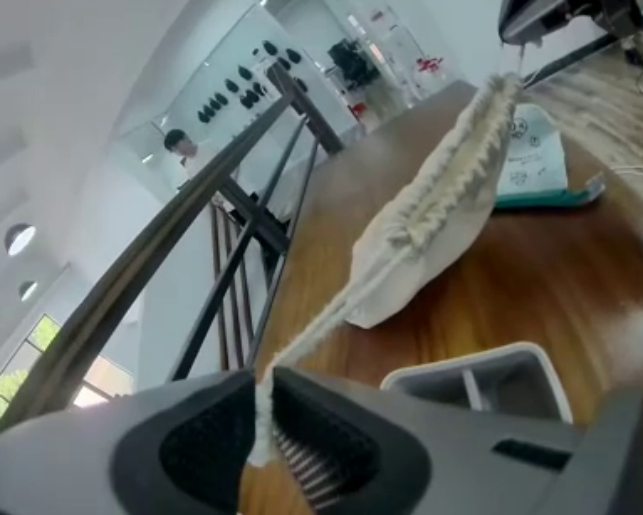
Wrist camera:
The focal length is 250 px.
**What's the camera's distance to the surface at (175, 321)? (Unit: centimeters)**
It's about 183cm away.

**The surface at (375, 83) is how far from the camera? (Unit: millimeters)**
5016mm or so.

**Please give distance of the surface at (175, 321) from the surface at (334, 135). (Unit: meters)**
Roughly 2.13m.

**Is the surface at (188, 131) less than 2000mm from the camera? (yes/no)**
no

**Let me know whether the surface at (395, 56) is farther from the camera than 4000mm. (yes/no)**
no

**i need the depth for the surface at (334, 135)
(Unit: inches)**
I'd estimate 84in.

